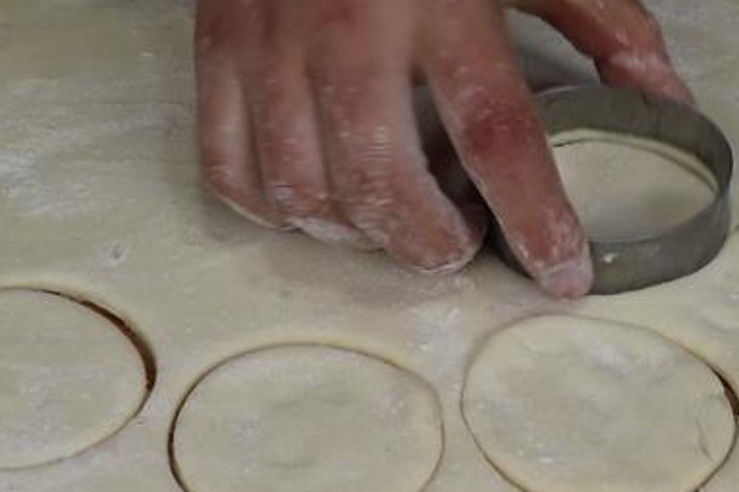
How wide is the cutter metal ring from the gripper's point of view?
Options: 0.139 meters | 0.046 meters | 0.080 meters
Answer: 0.080 meters
For the log: distance between the cutter metal ring at (651, 128) and the cut dough round at (8, 381)?
Options: 0.118 meters | 0.219 meters
Answer: 0.219 meters
